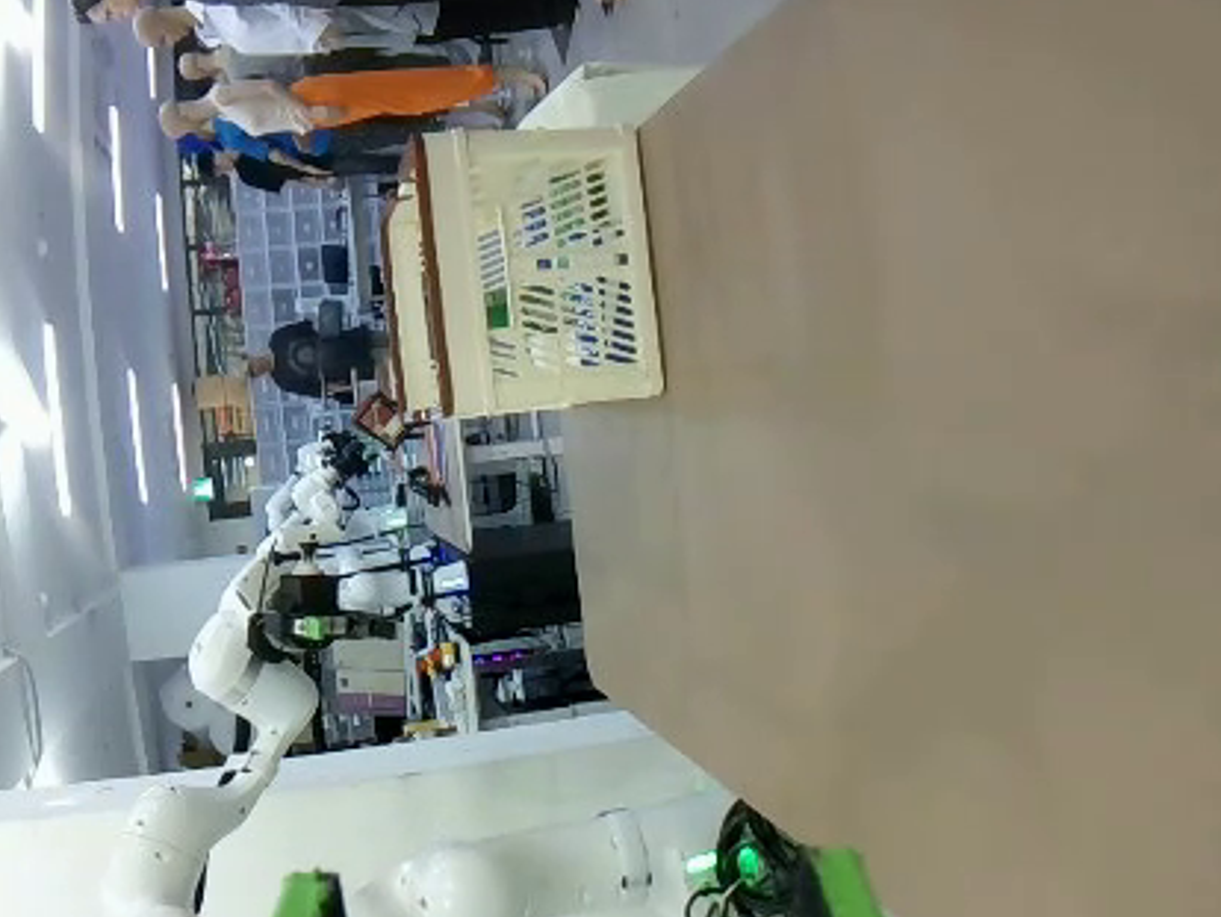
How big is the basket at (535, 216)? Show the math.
Actual size: about 23.0 cm
Edge pixels: (523, 135), (553, 408)
Size in the image = sqrt((553 - 523)^2 + (408 - 135)^2) = 275 px
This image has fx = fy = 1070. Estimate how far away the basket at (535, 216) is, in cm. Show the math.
Depth = focal length * actual size / size in the image = 1070 * 23.0 / 275 = 89.5 cm
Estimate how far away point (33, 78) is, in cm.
412.5
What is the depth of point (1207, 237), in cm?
30.5
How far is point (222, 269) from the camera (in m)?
5.787
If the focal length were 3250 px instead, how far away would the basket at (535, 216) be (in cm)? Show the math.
Depth = focal length * actual size / size in the image = 3250 * 23.0 / 275 = 271.8 cm
